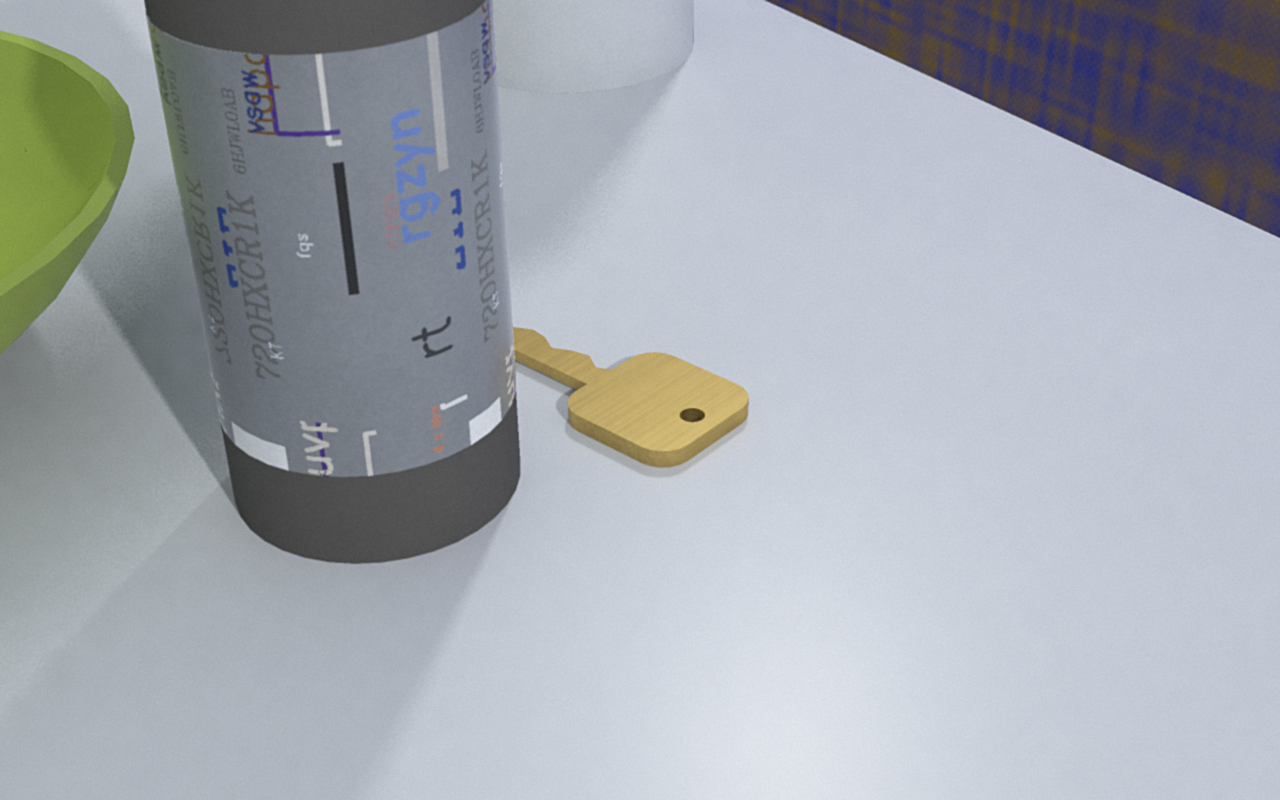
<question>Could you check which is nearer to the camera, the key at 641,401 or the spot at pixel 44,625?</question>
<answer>the spot at pixel 44,625</answer>
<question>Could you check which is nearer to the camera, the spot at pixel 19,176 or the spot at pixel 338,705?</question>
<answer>the spot at pixel 338,705</answer>
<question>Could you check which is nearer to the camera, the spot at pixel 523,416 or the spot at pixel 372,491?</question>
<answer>the spot at pixel 372,491</answer>
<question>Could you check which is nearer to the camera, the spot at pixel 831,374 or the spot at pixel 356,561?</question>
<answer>the spot at pixel 356,561</answer>
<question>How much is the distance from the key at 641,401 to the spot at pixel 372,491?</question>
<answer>about 5.2 centimeters</answer>
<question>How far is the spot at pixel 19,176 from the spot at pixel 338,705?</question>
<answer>about 13.9 centimeters</answer>
